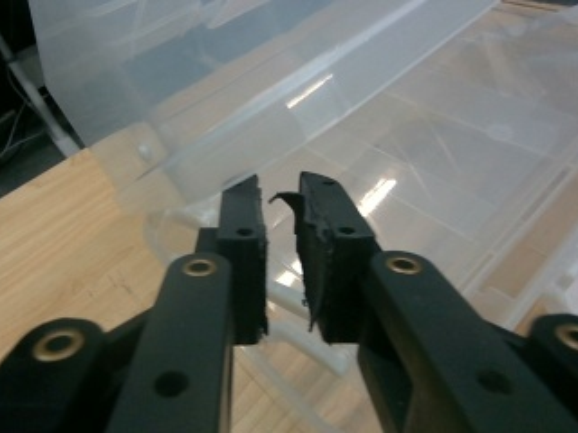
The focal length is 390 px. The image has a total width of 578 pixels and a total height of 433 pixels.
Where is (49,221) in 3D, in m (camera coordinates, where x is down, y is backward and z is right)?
(0.005, -0.380, -0.247)

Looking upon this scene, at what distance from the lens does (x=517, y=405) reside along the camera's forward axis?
1.97 inches

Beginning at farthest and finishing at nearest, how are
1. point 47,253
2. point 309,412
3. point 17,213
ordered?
1. point 17,213
2. point 47,253
3. point 309,412

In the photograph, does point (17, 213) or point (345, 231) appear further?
point (17, 213)

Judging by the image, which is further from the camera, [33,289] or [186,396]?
[33,289]

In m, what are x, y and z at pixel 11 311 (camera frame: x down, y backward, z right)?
(0.082, -0.313, -0.239)

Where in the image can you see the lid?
(248,82)

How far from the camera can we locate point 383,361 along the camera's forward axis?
7.7 cm

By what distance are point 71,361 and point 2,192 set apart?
5.733 ft

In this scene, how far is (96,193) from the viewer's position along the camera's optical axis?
0.399 metres

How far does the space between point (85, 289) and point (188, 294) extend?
303 millimetres

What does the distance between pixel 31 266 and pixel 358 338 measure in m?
0.363

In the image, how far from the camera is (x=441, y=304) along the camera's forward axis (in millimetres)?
68

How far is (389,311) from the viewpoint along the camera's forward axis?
0.229 ft

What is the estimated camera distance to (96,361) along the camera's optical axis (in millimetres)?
58

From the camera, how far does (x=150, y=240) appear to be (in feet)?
1.115

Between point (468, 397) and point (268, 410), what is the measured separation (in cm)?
22.8

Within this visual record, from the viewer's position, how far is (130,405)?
0.047 m
